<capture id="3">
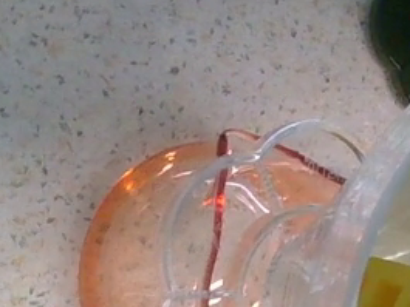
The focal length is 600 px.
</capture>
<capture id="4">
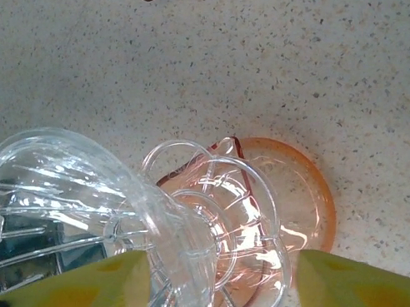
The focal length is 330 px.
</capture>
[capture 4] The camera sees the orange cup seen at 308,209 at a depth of 0.217 metres.
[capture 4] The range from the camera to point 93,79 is 0.327 metres.
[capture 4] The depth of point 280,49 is 0.224 metres.
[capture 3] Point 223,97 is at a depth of 0.265 metres.
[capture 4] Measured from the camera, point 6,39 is 0.413 metres away.
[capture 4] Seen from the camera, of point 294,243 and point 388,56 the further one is point 294,243.
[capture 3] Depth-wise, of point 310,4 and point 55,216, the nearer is point 55,216.
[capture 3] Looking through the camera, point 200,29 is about 0.263 metres away.
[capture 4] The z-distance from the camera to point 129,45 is 0.300 metres.
